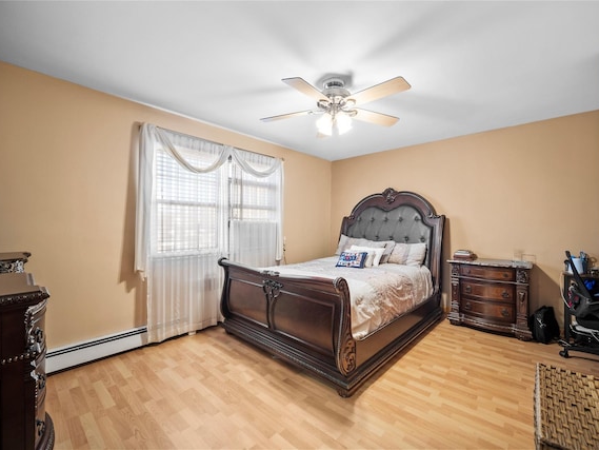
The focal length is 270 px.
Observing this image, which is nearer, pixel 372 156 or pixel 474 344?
pixel 474 344

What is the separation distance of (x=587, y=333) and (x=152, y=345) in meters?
4.30

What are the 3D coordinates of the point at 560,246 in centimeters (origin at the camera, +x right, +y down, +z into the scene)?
(301, 24, 305)

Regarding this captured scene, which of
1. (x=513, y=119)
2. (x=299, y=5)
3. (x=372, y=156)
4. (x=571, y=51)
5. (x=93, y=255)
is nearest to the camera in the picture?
(x=299, y=5)

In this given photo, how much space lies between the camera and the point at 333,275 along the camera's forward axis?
290 centimetres

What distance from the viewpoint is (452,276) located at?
134 inches

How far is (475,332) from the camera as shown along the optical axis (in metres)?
3.17

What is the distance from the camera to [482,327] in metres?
3.18

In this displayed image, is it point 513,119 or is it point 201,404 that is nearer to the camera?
point 201,404

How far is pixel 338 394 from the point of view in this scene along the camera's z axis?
203cm

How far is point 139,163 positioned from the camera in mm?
2858

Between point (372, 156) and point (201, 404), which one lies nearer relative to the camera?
point (201, 404)

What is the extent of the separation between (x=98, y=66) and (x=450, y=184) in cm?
417

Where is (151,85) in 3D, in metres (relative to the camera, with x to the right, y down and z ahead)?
(-1.37, -1.28, 2.54)

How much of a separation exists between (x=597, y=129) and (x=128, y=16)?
4.42 m

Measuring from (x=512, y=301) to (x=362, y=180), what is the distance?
9.00 ft

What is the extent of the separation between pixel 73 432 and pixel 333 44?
3016mm

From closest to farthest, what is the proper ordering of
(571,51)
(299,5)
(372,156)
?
(299,5) < (571,51) < (372,156)

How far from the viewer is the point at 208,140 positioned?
11.1 ft

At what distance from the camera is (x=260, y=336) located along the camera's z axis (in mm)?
2699

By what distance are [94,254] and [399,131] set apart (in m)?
3.74

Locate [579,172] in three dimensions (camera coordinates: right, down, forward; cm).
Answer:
(312, -59, 294)

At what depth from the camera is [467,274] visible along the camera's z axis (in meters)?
3.31
